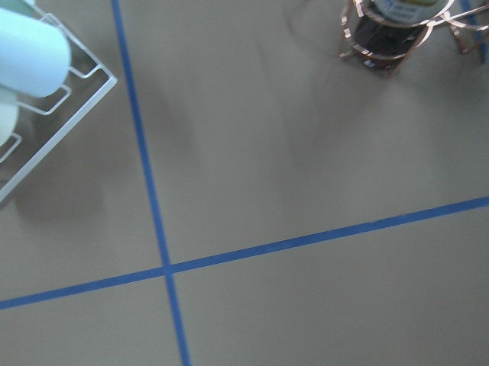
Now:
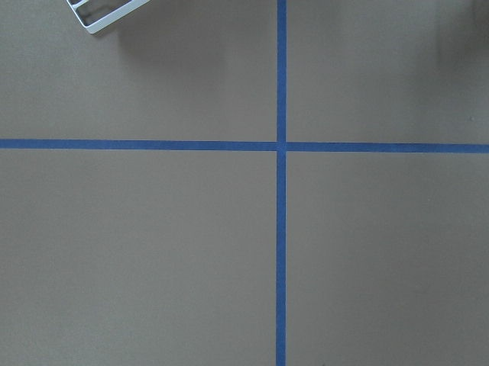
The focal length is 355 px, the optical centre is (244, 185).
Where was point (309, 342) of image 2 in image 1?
out of view
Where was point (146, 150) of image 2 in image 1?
[53, 299]
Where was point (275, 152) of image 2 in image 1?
[162, 277]
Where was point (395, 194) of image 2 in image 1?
[281, 292]
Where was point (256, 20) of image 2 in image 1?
[123, 161]
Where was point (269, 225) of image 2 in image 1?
[170, 347]
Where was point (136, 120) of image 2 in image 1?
[41, 274]
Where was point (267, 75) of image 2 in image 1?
[142, 207]
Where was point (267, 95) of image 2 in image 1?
[145, 226]
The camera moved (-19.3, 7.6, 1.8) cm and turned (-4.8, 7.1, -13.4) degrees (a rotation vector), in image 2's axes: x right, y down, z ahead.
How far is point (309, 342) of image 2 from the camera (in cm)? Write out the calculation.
Same point in image 1: out of view, so can't triangulate
Depth: about 37.2 cm
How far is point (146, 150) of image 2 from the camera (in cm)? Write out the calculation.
Same point in image 1: (53, 299)
Lens distortion: small
With the camera's turn undone = (53, 299) rotated by (4.8, -7.1, 13.4) degrees = (-23, 220)
Parallax in x = -23 - 146 = -169 px
Pixels from centre = -23 - 244 = -267 px
Depth = (focal length * move right - pixels from centre * move ahead) / parallax = (355 * (-19.3) - (-267) * 1.8) / (-169) = (-6851.5 - (-480.6)) / (-169) = -6370.9 / (-169) = 37.7 cm
